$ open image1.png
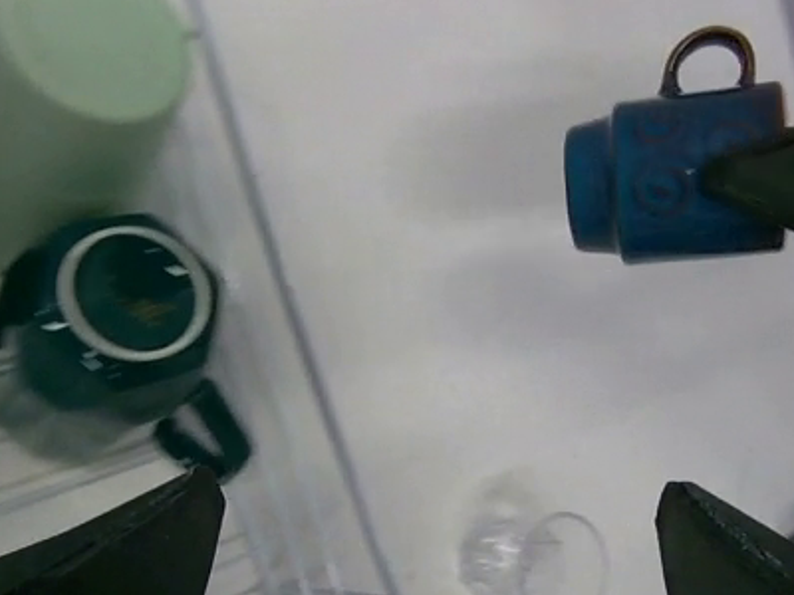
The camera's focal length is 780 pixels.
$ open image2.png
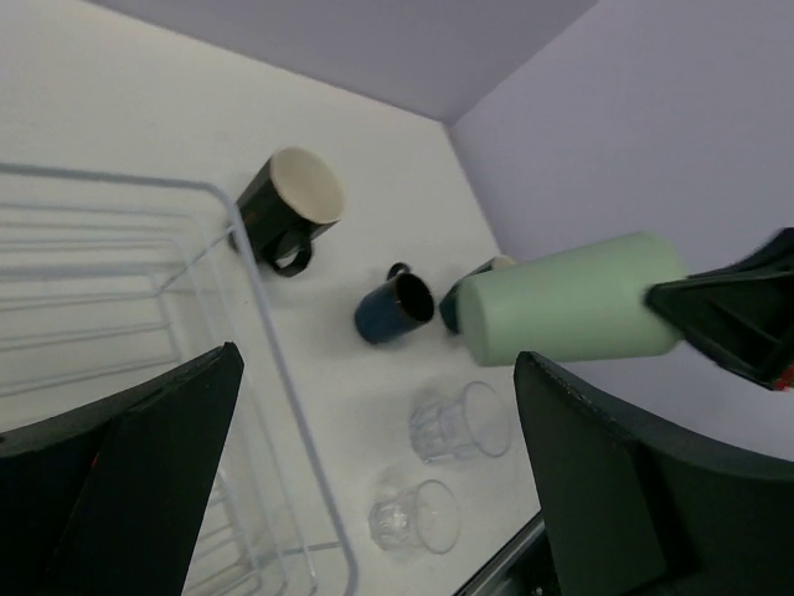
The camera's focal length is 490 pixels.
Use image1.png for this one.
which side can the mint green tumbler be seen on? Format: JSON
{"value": "left"}
